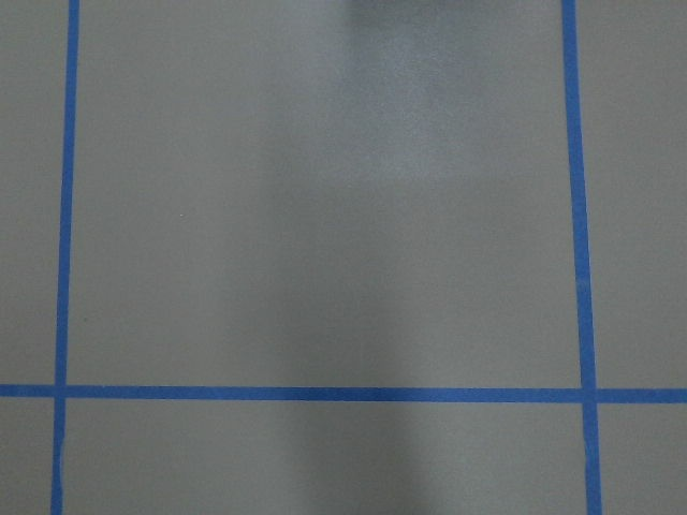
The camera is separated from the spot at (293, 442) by 37.2 centimetres.
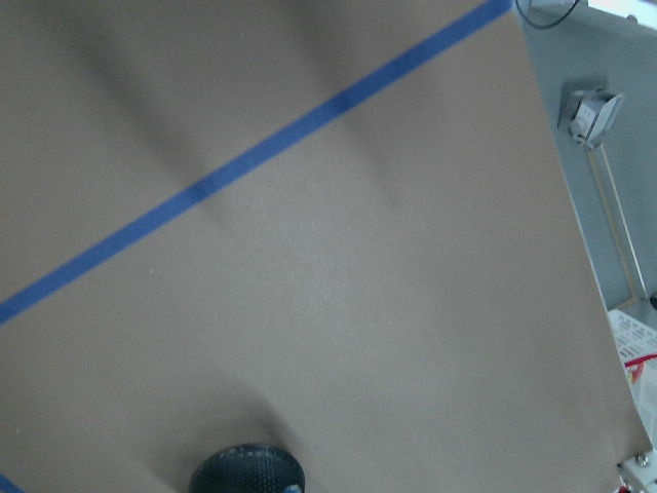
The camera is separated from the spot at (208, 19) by 22.4 centimetres.
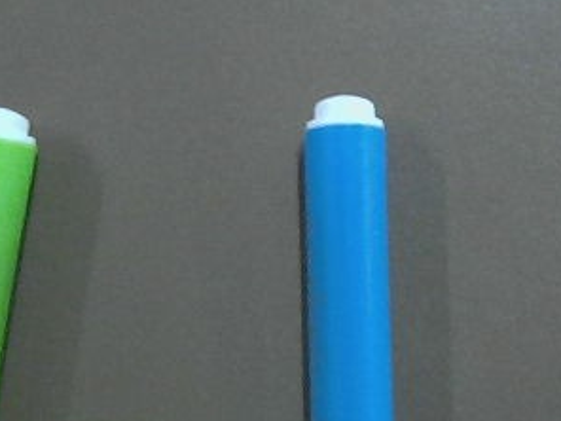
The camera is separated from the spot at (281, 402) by 17.7 centimetres.
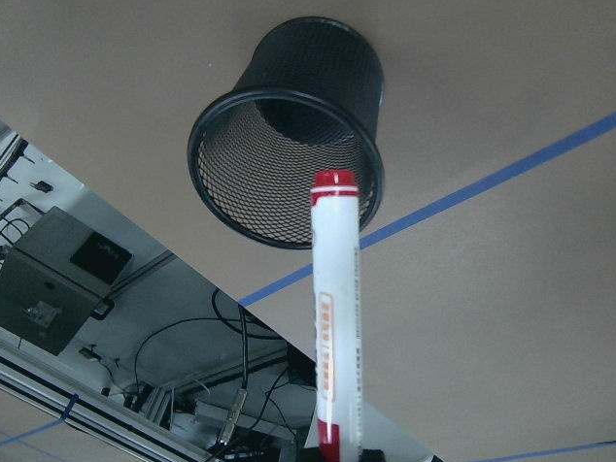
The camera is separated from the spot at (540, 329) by 39.6 centimetres.
